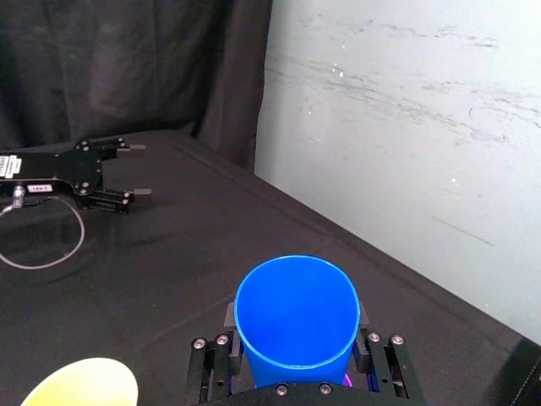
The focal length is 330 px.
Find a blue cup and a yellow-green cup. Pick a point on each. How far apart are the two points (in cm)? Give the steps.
Blue cup: pixel (297, 309), depth: about 18.4 cm
Yellow-green cup: pixel (93, 381), depth: about 21.8 cm
Gap across the image: about 14.5 cm
Depth gap = 21.8 - 18.4 = 3.4 cm
Total distance = sqrt(gap across the image^2 + depth gap^2) = sqrt(14.5^2 + 3.4^2) = 14.9 cm
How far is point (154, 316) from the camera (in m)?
0.352
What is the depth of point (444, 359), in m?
0.335
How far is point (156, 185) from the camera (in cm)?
60.2
